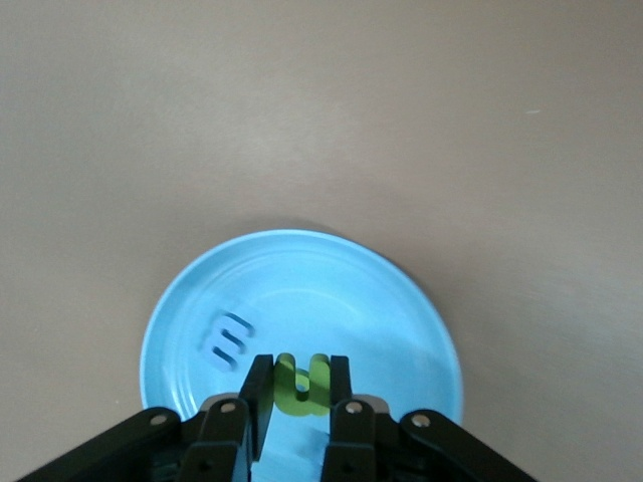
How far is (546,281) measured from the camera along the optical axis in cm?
23.8

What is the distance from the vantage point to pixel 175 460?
0.11 m

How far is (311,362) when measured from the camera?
15.5 cm

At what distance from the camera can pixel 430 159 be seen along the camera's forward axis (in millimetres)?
240

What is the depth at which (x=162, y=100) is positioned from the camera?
0.26 m

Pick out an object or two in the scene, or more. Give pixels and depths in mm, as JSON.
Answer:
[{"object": "lime letter", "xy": [302, 386], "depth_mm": 154}]

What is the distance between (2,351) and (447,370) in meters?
0.32

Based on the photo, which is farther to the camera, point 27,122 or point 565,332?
point 27,122

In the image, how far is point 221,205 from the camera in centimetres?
26.0

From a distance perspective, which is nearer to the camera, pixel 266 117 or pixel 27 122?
pixel 266 117

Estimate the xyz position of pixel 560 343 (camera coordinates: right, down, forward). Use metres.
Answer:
(0.147, 0.061, 0.240)

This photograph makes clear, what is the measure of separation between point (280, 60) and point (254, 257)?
4.97 inches

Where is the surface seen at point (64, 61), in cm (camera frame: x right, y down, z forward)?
(-17.8, -12.6, 26.5)

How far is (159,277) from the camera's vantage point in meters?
0.27

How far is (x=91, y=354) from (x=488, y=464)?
0.28 meters

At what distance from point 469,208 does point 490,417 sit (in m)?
0.14

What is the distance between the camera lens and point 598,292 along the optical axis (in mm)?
235

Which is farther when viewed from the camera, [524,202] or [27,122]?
[27,122]
